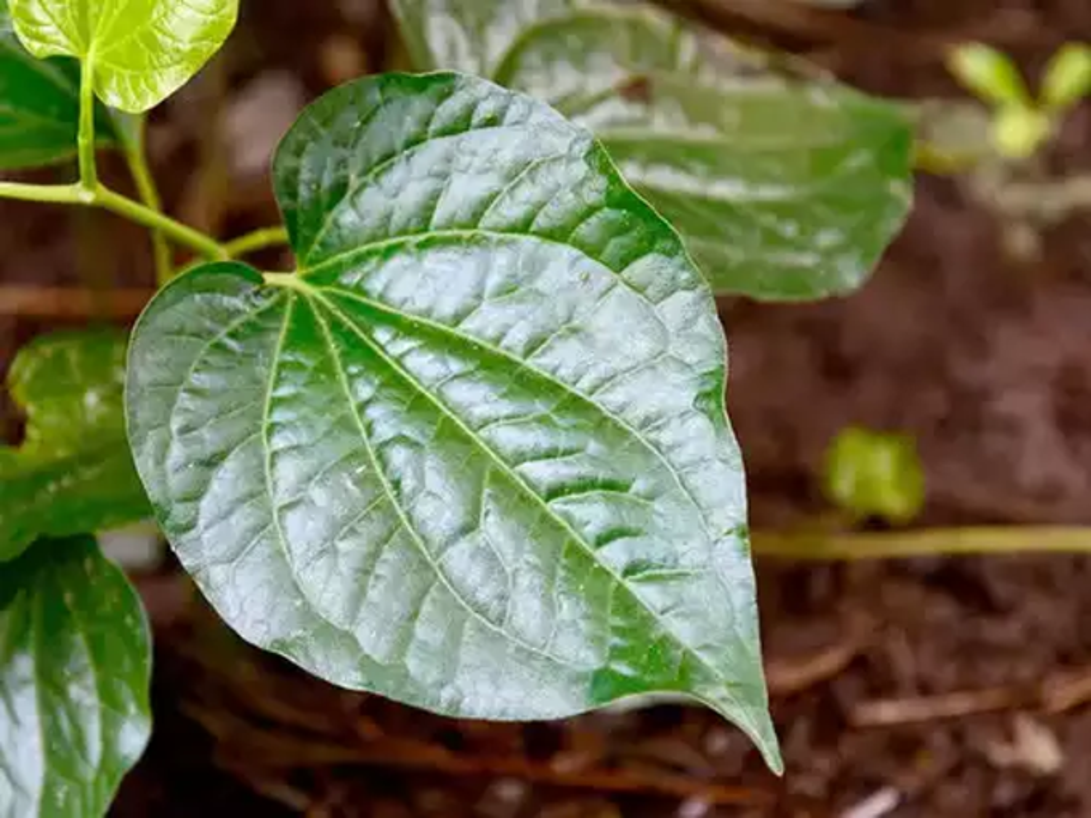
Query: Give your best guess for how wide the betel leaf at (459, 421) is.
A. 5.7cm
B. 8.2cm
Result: B. 8.2cm
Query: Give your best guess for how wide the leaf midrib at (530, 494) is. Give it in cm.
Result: 0.1cm
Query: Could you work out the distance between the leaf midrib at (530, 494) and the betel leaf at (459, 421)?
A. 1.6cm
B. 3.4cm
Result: A. 1.6cm
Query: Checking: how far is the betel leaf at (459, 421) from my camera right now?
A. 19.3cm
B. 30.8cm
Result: B. 30.8cm
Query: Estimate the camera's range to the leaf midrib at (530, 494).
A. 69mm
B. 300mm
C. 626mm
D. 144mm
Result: B. 300mm
